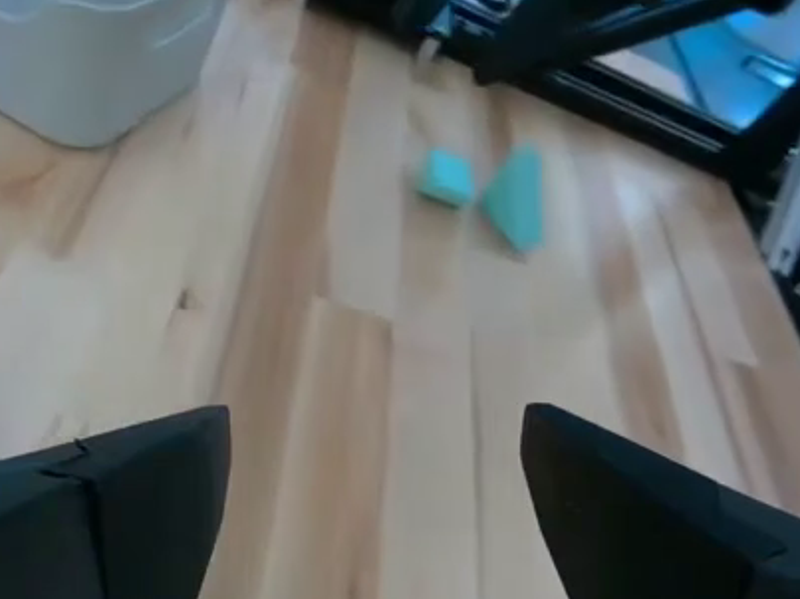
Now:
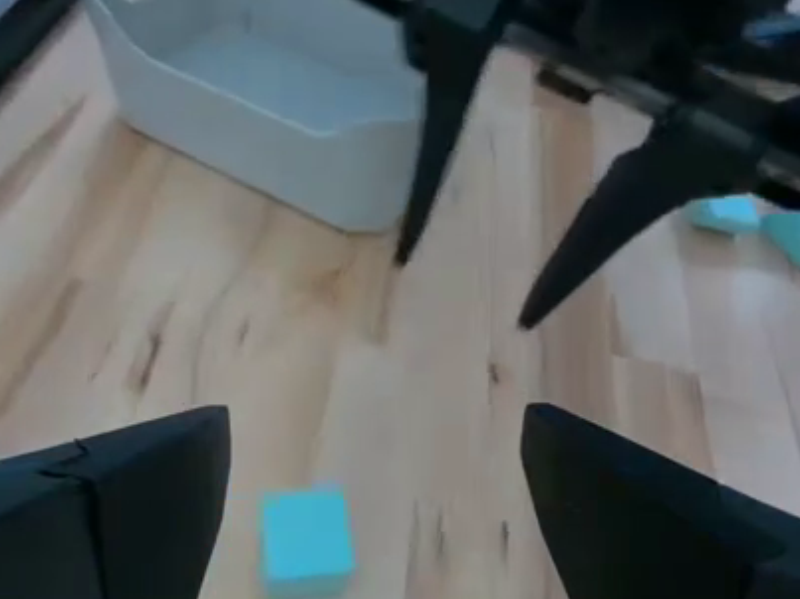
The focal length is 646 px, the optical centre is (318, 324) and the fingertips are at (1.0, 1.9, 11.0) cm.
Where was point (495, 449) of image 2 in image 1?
[170, 374]
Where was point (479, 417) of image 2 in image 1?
[155, 340]
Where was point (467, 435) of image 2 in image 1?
[138, 355]
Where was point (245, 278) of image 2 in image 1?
out of view
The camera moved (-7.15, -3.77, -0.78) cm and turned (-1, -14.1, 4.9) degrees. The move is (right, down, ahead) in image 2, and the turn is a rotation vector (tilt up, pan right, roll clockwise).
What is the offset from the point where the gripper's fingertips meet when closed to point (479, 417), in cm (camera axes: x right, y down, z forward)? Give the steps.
Match in image 1: (155, 340)
Lens distortion: small
Corrected for the turn = (155, 340) rotated by (1, 14.1, -4.9) degrees = (319, 335)
Disparity in x = 319 - 479 = -160 px
Pixels from centre = 319 - 318 = 1 px
Depth = (focal length * move right - pixels from centre * move ahead) / disparity = (646 * (-7.15) - 1 * (-0.78)) / (-160) = (-4618.9 - (-0.78)) / (-160) = -4618.12 / (-160) = 28.9 cm
Right of the camera = (x - centre x) * depth / focal length = (479 - 318) * 28.9 / 646 = 7.2 cm
Down from the camera = (y - centre y) * depth / focal length = (417 - 324) * 28.9 / 646 = 4.2 cm
From the fingertips = (right, down, depth) - fingertips = (7.2, 4.2, 28.9) - (1.0, 1.9, 11.0) = (6.2, 2.3, 17.9) cm
Would the fingertips close on that exact spot? no
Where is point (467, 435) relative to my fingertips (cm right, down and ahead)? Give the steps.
Match in image 1: (138, 355)
Lens distortion: small
Corrected for the turn = (138, 355) rotated by (1, 14.1, -4.9) degrees = (304, 351)
Disparity in x = 304 - 467 = -163 px
Pixels from centre = 304 - 318 = -14 px
Depth = (focal length * move right - pixels from centre * move ahead) / disparity = (646 * (-7.15) - (-14) * (-0.78)) / (-163) = (-4618.9 - 10.92) / (-163) = -4629.82 / (-163) = 28.4 cm
Right of the camera = (x - centre x) * depth / focal length = (467 - 318) * 28.4 / 646 = 6.6 cm
Down from the camera = (y - centre y) * depth / focal length = (435 - 324) * 28.4 / 646 = 4.9 cm
From the fingertips = (right, down, depth) - fingertips = (6.6, 4.9, 28.4) - (1.0, 1.9, 11.0) = (5.6, 3.0, 17.4) cm
Would the fingertips close on that exact spot? no
